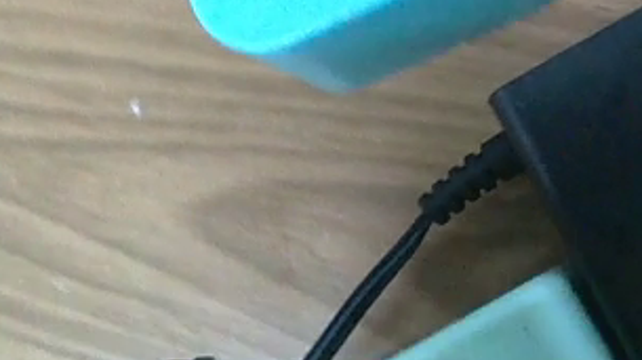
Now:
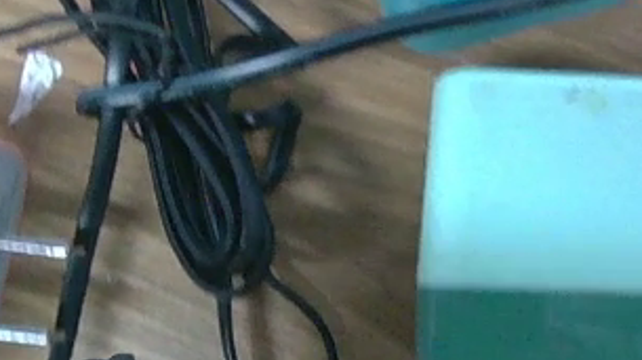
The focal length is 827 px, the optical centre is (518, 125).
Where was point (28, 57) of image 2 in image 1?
out of view
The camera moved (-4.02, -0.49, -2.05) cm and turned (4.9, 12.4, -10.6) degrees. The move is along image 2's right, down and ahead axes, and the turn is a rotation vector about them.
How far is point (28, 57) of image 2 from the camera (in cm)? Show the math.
Match in image 1: out of view, so can't triangulate
Depth ≈ 13.8 cm
